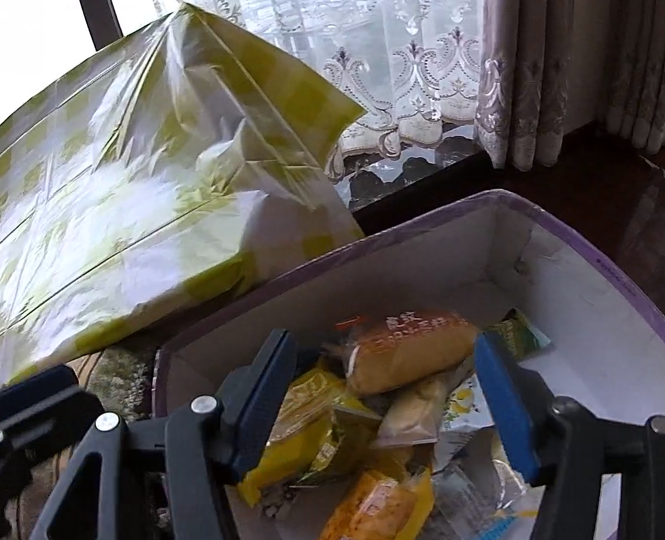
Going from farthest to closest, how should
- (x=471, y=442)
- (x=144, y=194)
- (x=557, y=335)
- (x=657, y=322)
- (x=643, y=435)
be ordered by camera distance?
1. (x=144, y=194)
2. (x=557, y=335)
3. (x=471, y=442)
4. (x=657, y=322)
5. (x=643, y=435)

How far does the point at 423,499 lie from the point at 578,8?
1079 mm

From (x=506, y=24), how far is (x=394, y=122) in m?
0.428

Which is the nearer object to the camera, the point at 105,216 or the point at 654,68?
the point at 105,216

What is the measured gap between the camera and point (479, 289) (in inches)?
12.95

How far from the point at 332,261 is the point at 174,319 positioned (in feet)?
0.405

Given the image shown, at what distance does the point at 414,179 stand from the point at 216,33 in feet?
2.590

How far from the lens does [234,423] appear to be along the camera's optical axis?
0.251 ft

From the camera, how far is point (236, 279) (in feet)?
0.793

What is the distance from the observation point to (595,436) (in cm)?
5.8

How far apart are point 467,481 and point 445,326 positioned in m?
0.124

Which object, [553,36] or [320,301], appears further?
[553,36]

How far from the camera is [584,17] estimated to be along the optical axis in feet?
1.961

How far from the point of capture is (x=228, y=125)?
11.34 inches

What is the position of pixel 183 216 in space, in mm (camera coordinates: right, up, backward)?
(-128, 44, -282)

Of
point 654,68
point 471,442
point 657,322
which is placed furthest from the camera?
point 654,68

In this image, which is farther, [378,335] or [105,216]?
[105,216]

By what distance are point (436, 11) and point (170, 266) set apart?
35.46 inches

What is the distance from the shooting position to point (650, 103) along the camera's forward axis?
2.213 feet

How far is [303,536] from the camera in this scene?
22.7 centimetres

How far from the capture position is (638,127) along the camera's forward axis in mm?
773

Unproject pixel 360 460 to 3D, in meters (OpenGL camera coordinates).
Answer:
(0.017, -0.141, -0.238)

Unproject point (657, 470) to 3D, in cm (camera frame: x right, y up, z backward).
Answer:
(7.0, -4.8, -4.5)
